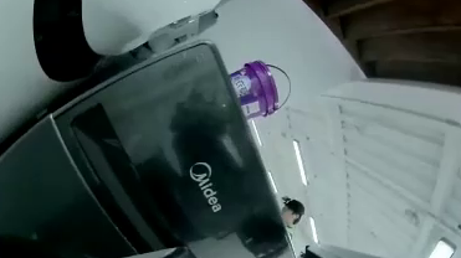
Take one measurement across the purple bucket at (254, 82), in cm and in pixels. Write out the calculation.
Actual size ~ 15.1 cm
Edge pixels: (246, 64), (266, 114)
Size in the image = sqrt((266 - 246)**2 + (114 - 64)**2) = 54 px
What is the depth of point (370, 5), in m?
0.944
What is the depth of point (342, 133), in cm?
274.5
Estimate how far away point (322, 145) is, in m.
3.460
